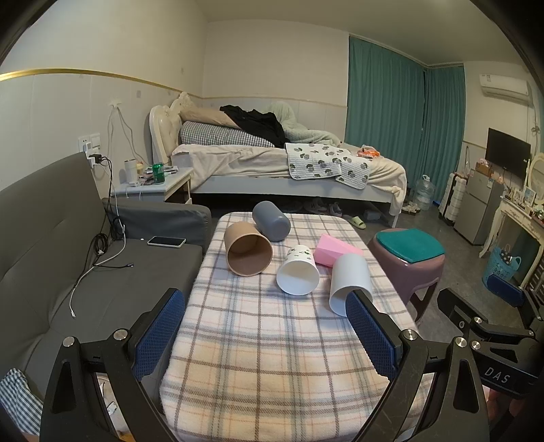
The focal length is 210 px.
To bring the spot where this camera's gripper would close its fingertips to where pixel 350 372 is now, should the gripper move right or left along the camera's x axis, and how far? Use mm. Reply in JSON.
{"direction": "right", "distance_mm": 116}

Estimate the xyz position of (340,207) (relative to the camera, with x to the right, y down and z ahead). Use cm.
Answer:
(72.4, -23.9, 186.8)

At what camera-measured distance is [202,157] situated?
143.1 cm

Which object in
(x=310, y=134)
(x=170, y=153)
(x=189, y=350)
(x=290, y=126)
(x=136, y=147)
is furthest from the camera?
(x=290, y=126)

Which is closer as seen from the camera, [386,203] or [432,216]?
[386,203]

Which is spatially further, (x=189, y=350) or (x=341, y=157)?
(x=341, y=157)

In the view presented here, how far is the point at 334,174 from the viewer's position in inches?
56.51

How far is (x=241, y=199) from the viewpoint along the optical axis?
5.746 ft

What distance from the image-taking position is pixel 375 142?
2.748 meters

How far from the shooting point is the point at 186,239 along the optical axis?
0.852 metres

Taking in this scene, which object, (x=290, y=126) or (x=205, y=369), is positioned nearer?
(x=205, y=369)

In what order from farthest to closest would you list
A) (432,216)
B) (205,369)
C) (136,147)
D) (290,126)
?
(432,216)
(290,126)
(136,147)
(205,369)

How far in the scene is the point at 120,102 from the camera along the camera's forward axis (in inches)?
33.87

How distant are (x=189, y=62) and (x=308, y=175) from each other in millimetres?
1969

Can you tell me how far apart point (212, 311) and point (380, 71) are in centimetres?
374.4

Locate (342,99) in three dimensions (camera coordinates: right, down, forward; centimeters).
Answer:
(113.9, -193.2, 243.7)

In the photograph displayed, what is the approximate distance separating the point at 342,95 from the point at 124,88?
2762 millimetres

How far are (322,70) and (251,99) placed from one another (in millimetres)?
1140

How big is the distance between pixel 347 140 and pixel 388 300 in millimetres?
3027

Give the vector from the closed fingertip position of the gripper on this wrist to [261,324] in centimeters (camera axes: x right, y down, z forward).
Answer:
(-0.3, 10.4, 16.6)

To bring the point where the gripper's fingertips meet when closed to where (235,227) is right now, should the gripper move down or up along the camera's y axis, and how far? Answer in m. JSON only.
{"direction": "up", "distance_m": 0.044}

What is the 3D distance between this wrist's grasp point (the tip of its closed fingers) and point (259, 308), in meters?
0.214

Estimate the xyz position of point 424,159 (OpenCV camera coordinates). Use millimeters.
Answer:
(2800, -1280, 2693)

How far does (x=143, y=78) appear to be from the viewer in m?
1.017

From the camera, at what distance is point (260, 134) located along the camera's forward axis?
154.8 cm

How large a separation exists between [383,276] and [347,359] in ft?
0.746

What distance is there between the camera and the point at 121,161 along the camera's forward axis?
1025 mm
